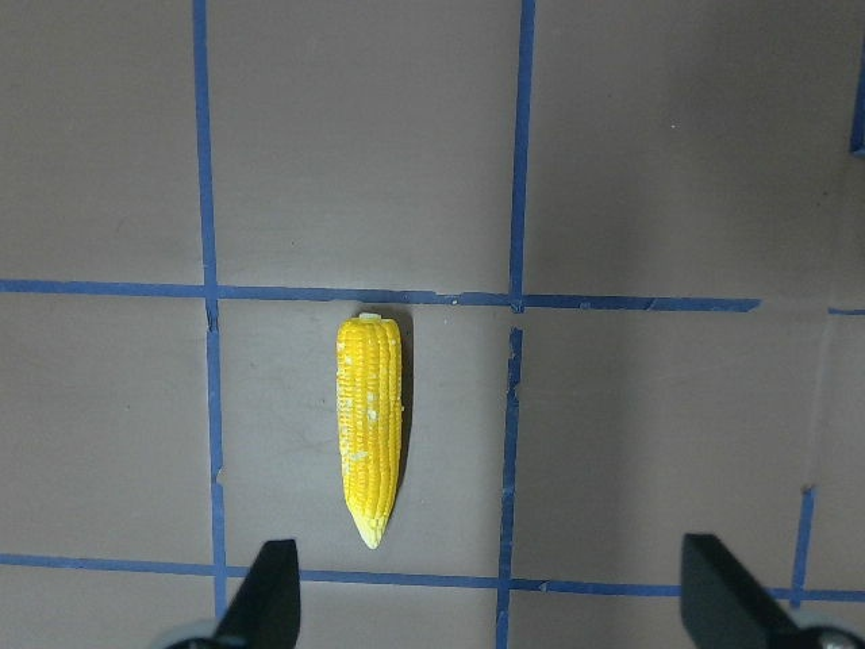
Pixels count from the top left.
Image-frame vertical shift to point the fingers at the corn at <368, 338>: up
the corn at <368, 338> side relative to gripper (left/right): left
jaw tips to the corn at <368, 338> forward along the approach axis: 29 centimetres
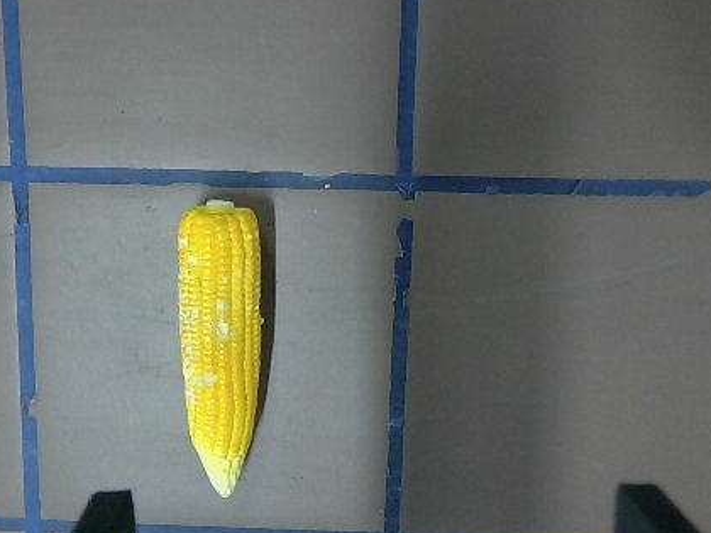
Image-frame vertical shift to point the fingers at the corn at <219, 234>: up
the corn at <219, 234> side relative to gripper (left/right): left
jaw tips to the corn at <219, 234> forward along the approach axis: 28 centimetres
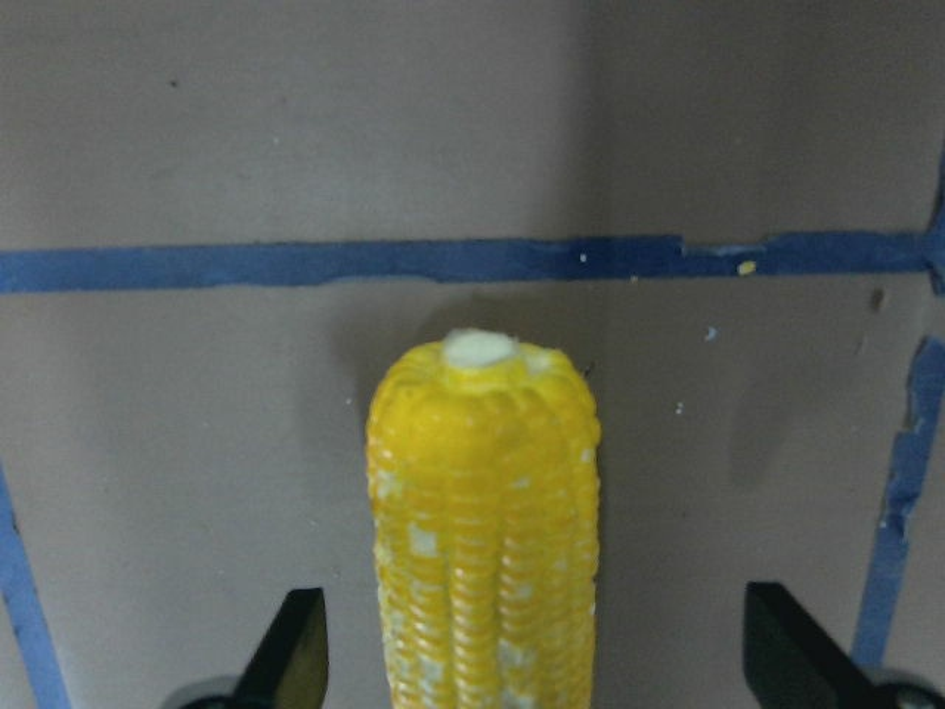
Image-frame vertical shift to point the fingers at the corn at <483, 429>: up
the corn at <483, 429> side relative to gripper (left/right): left
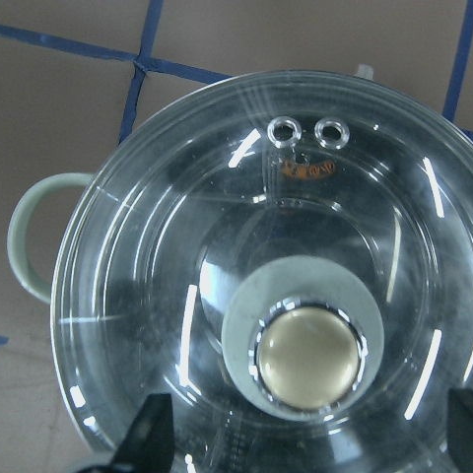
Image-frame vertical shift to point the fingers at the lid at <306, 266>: up
